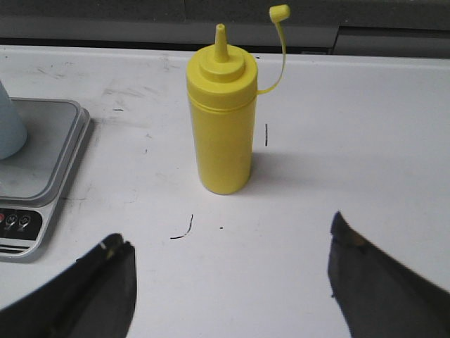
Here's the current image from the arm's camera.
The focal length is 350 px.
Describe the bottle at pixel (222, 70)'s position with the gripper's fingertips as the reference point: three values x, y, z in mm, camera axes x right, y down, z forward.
(-3, -102, 155)
